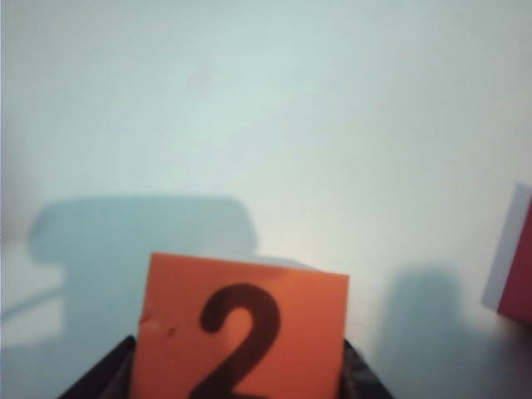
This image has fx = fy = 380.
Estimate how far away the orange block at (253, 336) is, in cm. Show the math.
Actual size ≈ 4.9 cm
Edges: (139, 325), (341, 345)
Size in pixels = √((341 - 139)² + (345 - 325)²) = 203 px
Depth = focal length × actual size / size in pixels = 380 × 4.9 / 203 = 9.2 cm
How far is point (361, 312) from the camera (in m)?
0.145
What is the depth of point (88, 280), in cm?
14.3
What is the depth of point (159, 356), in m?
0.090
